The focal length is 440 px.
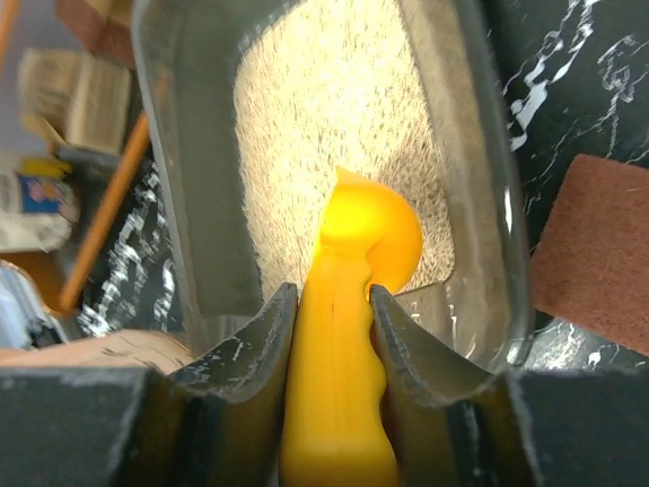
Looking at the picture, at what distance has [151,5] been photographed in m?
0.331

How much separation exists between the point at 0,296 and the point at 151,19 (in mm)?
643

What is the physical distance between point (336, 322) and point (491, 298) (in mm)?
126

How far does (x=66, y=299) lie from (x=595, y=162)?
0.616 m

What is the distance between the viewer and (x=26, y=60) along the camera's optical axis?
54.4 centimetres

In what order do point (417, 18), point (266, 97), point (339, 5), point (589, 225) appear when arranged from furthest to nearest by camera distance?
1. point (266, 97)
2. point (339, 5)
3. point (589, 225)
4. point (417, 18)

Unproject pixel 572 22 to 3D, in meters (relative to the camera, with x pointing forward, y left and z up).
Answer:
(0.273, -0.159, 0.142)

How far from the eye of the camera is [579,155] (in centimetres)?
26.3

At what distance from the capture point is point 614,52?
0.260 m

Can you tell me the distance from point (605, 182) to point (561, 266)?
56 millimetres

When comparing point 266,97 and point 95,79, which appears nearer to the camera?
point 266,97

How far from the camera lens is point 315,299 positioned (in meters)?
0.129

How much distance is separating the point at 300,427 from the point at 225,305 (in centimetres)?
28.5

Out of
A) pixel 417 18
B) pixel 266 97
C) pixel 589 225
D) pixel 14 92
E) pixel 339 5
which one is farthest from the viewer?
pixel 14 92

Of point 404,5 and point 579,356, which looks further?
point 579,356

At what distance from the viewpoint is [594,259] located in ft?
0.838

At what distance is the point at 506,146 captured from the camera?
226 millimetres

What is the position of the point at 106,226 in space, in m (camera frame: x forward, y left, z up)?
(0.547, 0.266, 0.021)

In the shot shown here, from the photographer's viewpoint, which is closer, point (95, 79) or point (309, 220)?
point (309, 220)

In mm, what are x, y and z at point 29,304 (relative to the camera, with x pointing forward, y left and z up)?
(697, 456, -94)

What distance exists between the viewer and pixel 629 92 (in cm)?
25.5

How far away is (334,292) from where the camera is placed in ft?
0.440

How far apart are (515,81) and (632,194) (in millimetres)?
106
